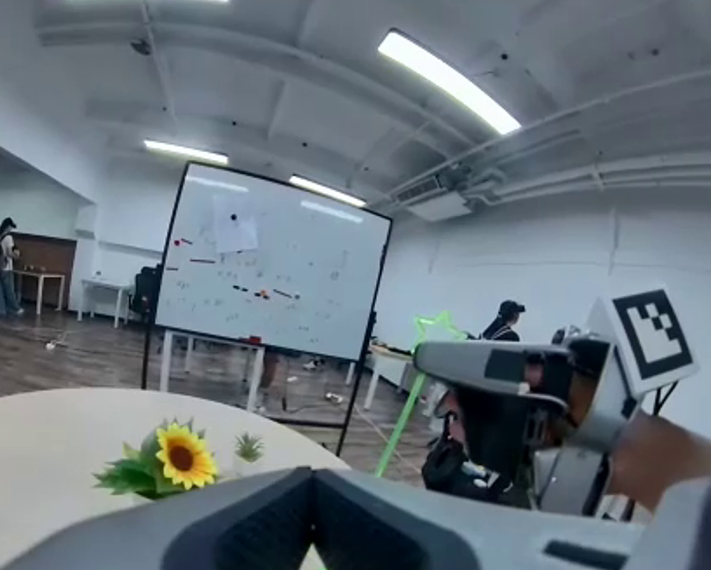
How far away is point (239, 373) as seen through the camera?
293.2cm

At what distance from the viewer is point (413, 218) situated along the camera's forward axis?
475.5 cm

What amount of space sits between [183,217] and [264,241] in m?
0.431

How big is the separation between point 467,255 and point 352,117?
227.9 centimetres

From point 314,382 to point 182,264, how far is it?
258.0 cm

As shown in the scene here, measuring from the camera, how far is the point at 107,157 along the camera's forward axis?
3.019 m

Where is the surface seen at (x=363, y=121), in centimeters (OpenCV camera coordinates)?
(14.0, -203.3, 313.1)

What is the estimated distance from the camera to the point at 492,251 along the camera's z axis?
3265 millimetres

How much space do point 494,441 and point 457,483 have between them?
1.191 metres

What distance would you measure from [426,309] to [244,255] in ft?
10.191

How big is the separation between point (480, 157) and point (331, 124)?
6.061 feet

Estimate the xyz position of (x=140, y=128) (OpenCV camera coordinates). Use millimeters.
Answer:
(-2835, -2365, 2782)

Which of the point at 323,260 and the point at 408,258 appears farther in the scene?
the point at 408,258

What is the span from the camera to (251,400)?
5.717ft

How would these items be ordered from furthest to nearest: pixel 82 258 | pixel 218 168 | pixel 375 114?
pixel 82 258, pixel 375 114, pixel 218 168

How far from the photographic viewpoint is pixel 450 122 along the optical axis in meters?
2.724

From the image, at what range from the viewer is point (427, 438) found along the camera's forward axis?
90.76 inches

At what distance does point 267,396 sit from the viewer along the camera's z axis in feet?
7.785

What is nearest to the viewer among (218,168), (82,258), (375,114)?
(218,168)

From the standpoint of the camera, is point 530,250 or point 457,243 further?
point 457,243

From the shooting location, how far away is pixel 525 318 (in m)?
2.647

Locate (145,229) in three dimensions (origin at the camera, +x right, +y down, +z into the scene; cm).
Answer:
(-342.2, -108.9, 360.8)
